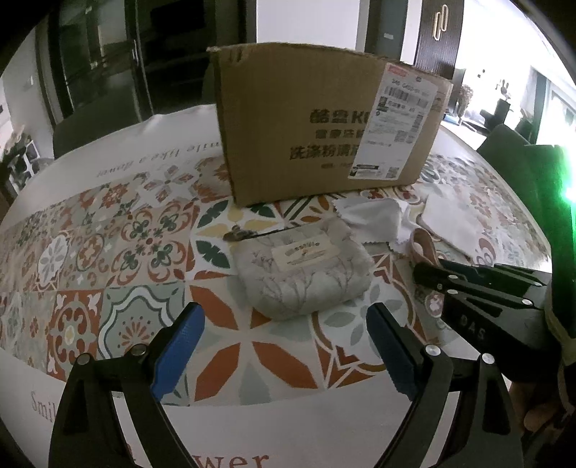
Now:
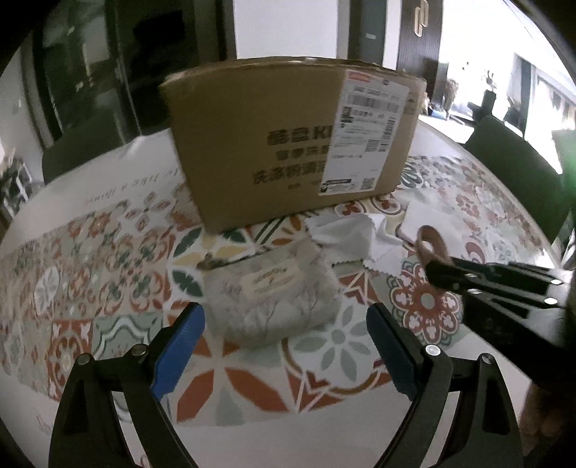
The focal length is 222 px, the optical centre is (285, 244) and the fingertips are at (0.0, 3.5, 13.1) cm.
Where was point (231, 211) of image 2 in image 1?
[262, 184]
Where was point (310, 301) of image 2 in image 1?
[346, 273]
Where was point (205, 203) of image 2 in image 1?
[240, 174]
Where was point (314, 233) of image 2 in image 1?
[343, 213]
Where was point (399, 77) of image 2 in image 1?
[430, 76]
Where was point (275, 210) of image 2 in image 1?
[305, 188]
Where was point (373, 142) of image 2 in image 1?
[402, 133]
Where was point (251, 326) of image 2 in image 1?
[288, 294]
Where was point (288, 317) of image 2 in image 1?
[326, 287]
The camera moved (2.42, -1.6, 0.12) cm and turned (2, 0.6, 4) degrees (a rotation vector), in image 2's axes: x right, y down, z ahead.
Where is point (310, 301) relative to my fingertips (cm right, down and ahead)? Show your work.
Match in image 1: (346, 273)
Lens distortion: small
With the camera's turn undone = (346, 273) rotated by (-2, -0.6, -4) degrees = (346, 277)
Parallax in x = 346 − 310 = 36 px
Pixels from centre = 346 − 285 = 61 px
Depth = (focal length × move right − pixels from centre × move ahead) / parallax = (222 × 2.42 − 61 × 0.12) / 36 = (537.24 − 7.32) / 36 = 529.92 / 36 = 14.7 cm
Right of the camera = (x − centre x) × depth / focal length = (310 − 285) × 14.7 / 222 = 1.7 cm
Down from the camera = (y − centre y) × depth / focal length = (301 − 244) × 14.7 / 222 = 3.8 cm
From the fingertips = (right, down, depth) − fingertips = (1.7, 3.8, 14.7) − (0.0, 3.5, 13.1) = (1.7, 0.3, 1.6) cm
If I closed now, would that point be between the fingertips? maybe
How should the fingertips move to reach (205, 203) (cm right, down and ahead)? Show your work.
Match in image 1: (240, 174)
Lens distortion: small
With the camera's turn undone = (240, 174) rotated by (-2, -0.6, -4) degrees = (234, 186)
Parallax in x = 234 − 205 = 29 px
Pixels from centre = 234 − 285 = -51 px
Depth = (focal length × move right − pixels from centre × move ahead) / parallax = (222 × 2.42 − (-51) × 0.12) / 29 = (537.24 − (-6.12)) / 29 = 543.36 / 29 = 18.7 cm
Right of the camera ≈ -7.1 cm
Down from the camera ≈ -3.7 cm
From the fingertips = (right, down, depth) − fingertips = (-7.1, -3.7, 18.7) − (0.0, 3.5, 13.1) = (-7.1, -7.2, 5.6) cm
If I closed now, would that point be between the fingertips? no
